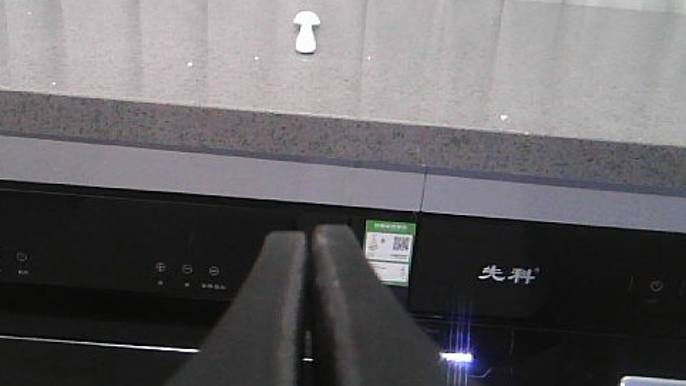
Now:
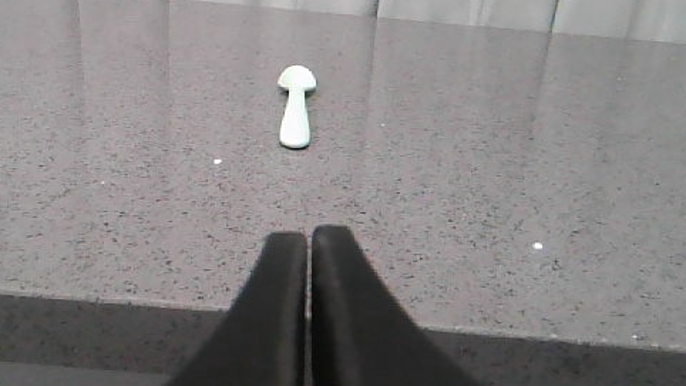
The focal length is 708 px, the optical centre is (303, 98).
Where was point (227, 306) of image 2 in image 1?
[269, 110]
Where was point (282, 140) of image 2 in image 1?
[297, 49]
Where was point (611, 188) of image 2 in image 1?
[508, 76]
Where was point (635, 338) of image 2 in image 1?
[492, 128]
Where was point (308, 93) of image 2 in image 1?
[314, 27]
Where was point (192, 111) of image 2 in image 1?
[237, 36]
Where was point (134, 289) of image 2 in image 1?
[218, 103]
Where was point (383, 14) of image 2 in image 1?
out of view
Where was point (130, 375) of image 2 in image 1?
[214, 154]
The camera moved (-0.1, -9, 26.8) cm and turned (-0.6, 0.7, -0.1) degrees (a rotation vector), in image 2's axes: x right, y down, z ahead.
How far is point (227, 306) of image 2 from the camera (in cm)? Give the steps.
Match in image 1: (269, 110)
Lens distortion: small
Without the rotation = (269, 110) rotated by (0.6, -0.7, 0.1) degrees = (260, 103)
Shift in y = 103 - 306 = -203 px
Pixels from centre = 103 - 98 = 5 px
Depth = (focal length * move down - pixels from centre * move ahead) / shift = (708 * (-9) - 5 * 26.8) / (-203) = (-6372 - 134) / (-203) = -6506 / (-203) = 32.0 cm
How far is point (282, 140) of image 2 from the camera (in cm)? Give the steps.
Match in image 1: (297, 49)
Lens distortion: small
Without the rotation = (297, 49) rotated by (0.6, -0.7, 0.1) degrees = (288, 42)
Shift in y = 42 - 140 = -98 px
Pixels from centre = 42 - 98 = -56 px
Depth = (focal length * move down - pixels from centre * move ahead) / shift = (708 * (-9) - (-56) * 26.8) / (-98) = (-6372 - (-1500.8)) / (-98) = -4871.2 / (-98) = 49.7 cm
